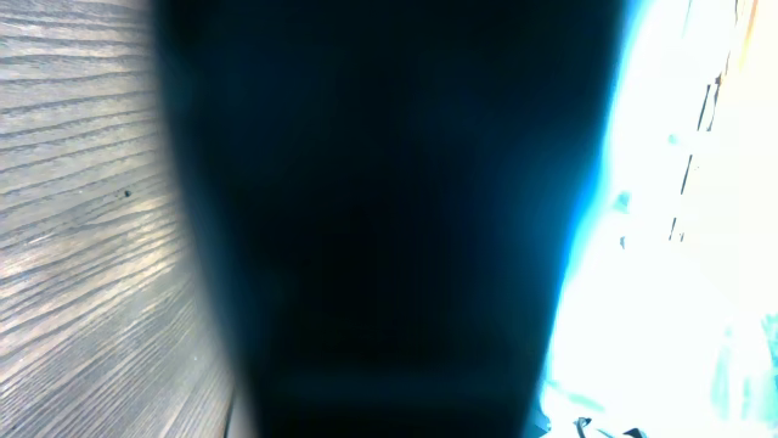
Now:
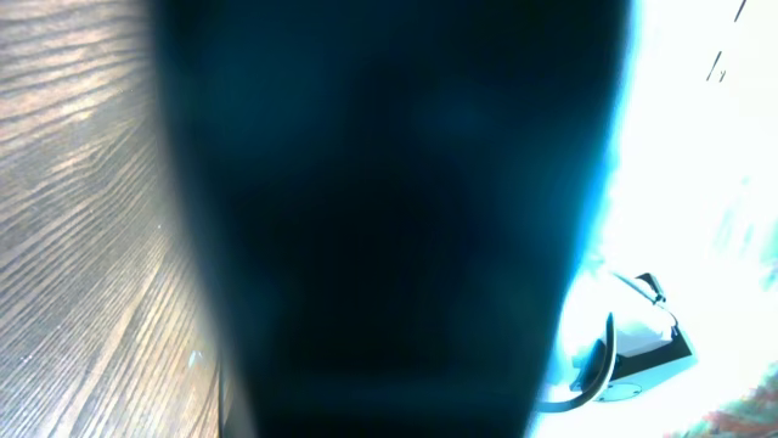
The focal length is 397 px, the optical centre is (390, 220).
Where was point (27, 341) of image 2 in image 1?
out of view
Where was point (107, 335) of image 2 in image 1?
out of view
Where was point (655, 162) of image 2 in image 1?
[638, 310]
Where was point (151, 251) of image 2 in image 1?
[186, 380]
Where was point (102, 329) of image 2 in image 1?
out of view
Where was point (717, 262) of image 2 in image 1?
[722, 417]
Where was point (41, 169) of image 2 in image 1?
[136, 311]
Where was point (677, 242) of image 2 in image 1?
[676, 393]
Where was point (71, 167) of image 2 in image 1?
[152, 308]
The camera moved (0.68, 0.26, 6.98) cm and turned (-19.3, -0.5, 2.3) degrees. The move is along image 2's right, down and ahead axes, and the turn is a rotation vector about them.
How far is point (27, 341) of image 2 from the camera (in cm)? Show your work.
Match in image 1: out of view, so can't triangulate
Estimated depth ≈ 17.5 cm
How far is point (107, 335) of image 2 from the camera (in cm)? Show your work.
Match in image 1: out of view, so can't triangulate
Estimated depth ≈ 22.4 cm
